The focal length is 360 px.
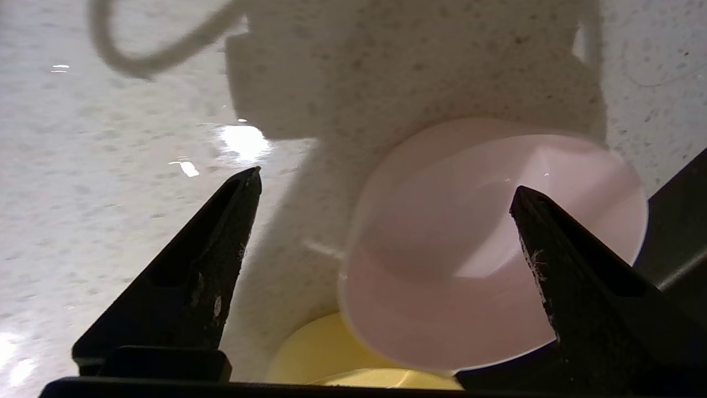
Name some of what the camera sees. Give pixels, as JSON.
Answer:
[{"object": "pink bowl", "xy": [486, 238]}, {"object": "yellow bowl", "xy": [331, 353]}]

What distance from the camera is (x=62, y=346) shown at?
0.210 m
